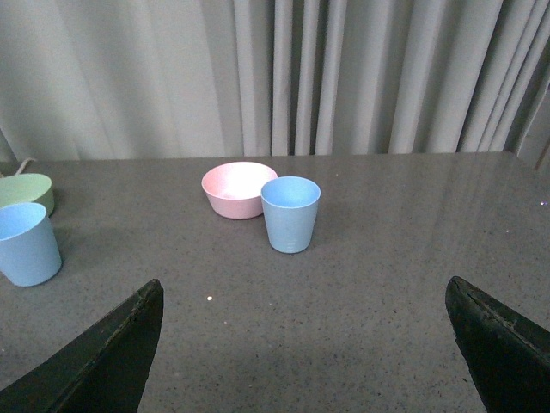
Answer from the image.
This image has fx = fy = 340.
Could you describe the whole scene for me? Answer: A dark, speckled surface holds a few plain pastel containers: a pink bowl and a blue cup near the middle, and another blue cup with a green container at the left edge. Pale grey curtains hang behind it. Two black gripper fingers reach in from the lower corners.
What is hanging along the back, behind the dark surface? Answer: A pale grey curtain
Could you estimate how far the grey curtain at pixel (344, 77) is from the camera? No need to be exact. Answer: 63 centimeters
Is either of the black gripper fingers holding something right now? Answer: No, the gripper fingers are open with nothing between them.
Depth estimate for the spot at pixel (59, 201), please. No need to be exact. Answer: 57 centimeters
